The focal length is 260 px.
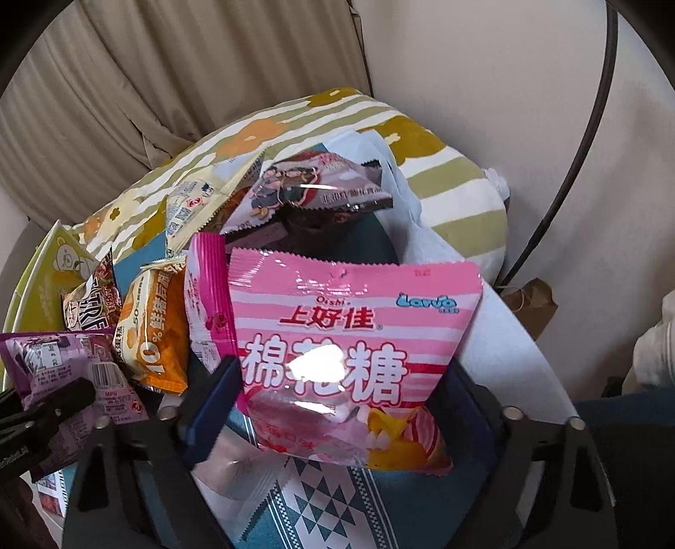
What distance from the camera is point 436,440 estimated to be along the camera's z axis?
0.091 m

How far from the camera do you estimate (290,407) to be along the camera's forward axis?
8.6 cm

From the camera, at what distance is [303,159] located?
5.95 inches

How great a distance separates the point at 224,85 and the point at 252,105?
0.611ft

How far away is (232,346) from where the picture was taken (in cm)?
11.4

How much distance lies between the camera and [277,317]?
10.3 cm

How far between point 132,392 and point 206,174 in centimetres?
17.0

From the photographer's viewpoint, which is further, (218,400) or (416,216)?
(416,216)

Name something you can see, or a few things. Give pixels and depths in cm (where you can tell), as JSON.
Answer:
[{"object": "cloth", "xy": [321, 498], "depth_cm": 11.0}, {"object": "pink marshmallow bag", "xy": [350, 338], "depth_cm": 9.2}, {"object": "purple chip bag", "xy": [63, 372]}, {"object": "grey-brown packet", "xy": [312, 186], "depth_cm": 13.2}, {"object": "cushion", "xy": [447, 169], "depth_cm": 45.4}]

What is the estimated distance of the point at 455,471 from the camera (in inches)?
3.86

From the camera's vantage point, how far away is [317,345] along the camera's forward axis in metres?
0.093

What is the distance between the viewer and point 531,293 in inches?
21.89

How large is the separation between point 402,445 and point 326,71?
4.608ft

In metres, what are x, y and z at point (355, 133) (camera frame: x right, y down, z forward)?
(0.021, -0.181, 0.267)

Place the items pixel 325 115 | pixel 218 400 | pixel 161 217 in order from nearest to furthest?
pixel 218 400 → pixel 161 217 → pixel 325 115

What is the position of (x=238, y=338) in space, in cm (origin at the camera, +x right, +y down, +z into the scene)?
(-4.2, 2.1, 10.3)

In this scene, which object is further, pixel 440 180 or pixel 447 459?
pixel 440 180

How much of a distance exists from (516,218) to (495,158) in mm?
174
